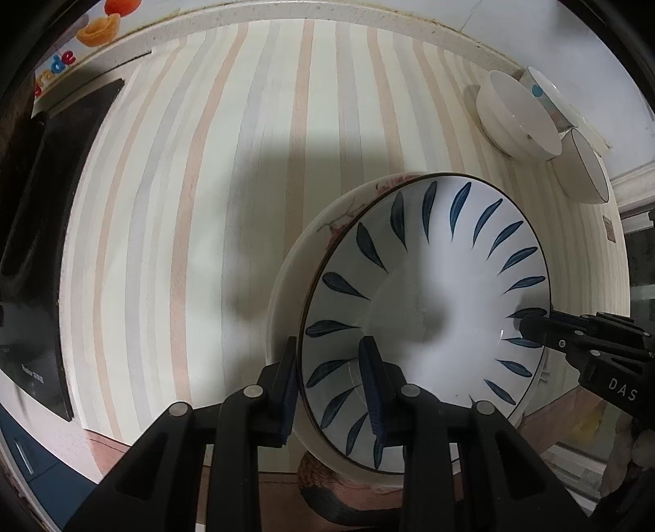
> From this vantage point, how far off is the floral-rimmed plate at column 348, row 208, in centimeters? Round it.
13 centimeters
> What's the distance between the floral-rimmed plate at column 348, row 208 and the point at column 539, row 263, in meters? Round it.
0.14 meters
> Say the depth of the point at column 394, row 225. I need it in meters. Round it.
0.13 meters
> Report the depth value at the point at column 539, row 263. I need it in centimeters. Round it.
13 centimeters
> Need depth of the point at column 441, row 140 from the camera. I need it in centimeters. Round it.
19 centimeters
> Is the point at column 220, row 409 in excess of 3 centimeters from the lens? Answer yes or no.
yes
